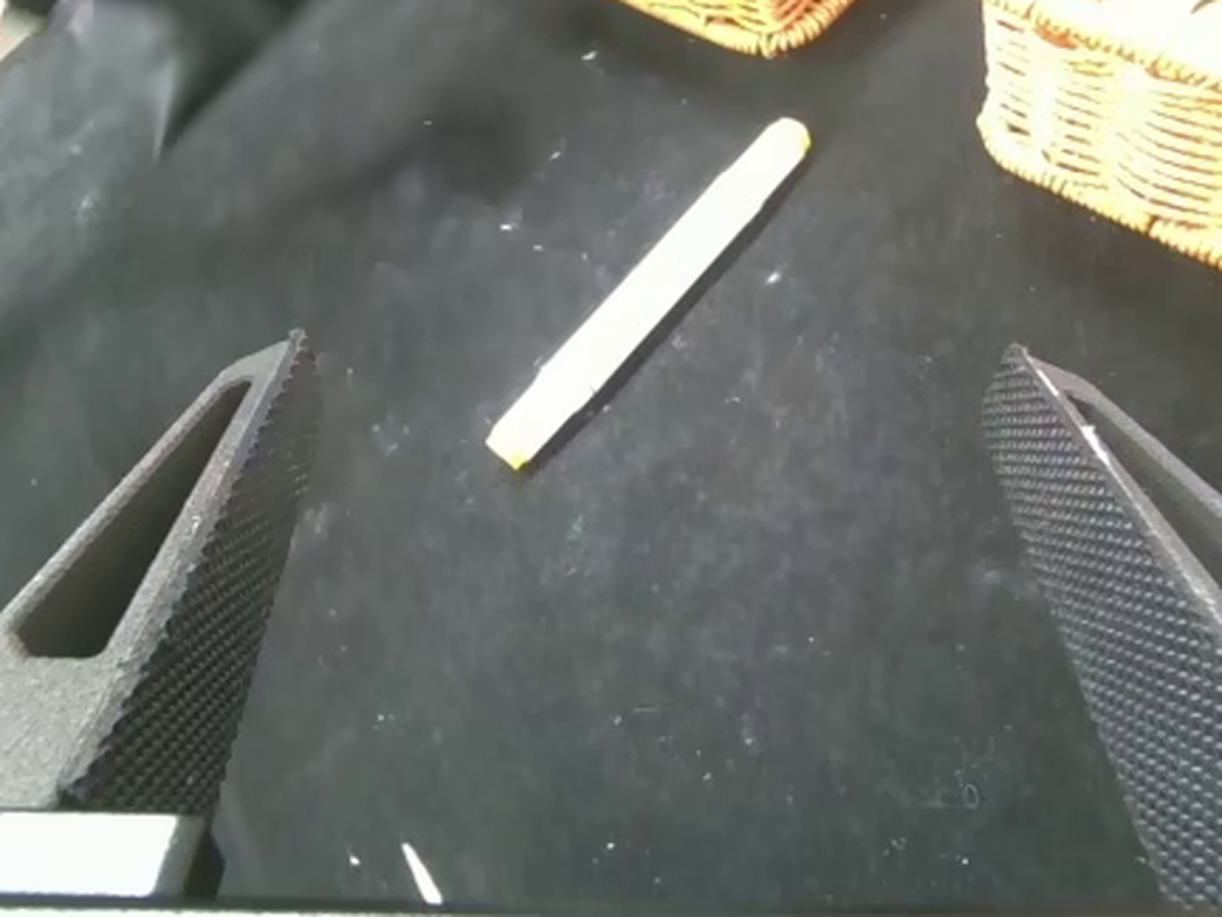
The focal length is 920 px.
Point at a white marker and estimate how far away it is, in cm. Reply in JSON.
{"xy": [647, 297], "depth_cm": 31.1}
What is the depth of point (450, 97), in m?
0.42
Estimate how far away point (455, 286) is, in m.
0.36
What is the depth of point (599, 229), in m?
0.35
